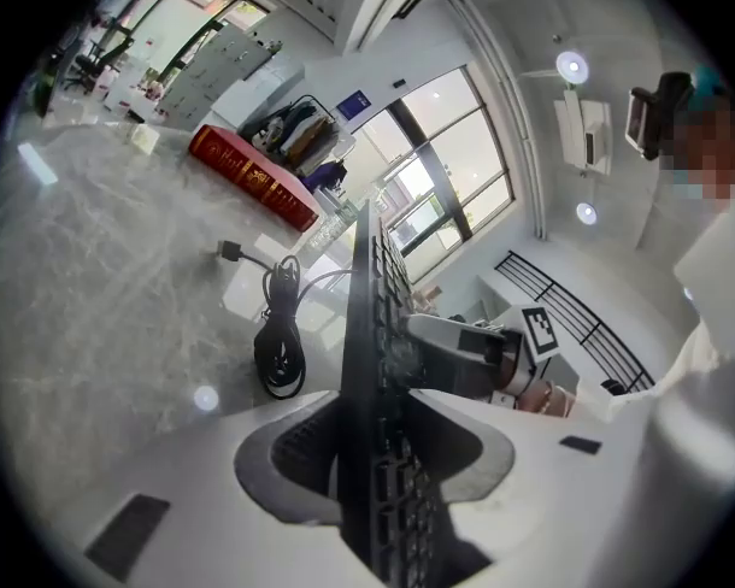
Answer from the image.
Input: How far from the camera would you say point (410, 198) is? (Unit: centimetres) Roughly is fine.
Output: Roughly 347 cm.
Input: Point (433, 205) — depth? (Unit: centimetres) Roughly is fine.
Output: Point (433, 205) sits about 366 cm away.
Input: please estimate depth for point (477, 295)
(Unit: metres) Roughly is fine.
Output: Close to 5.33 m.
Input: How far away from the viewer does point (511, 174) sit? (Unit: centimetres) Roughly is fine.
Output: About 339 cm from the camera.
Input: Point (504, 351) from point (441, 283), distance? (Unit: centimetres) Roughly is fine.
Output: Just about 486 cm.
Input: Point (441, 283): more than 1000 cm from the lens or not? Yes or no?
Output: No
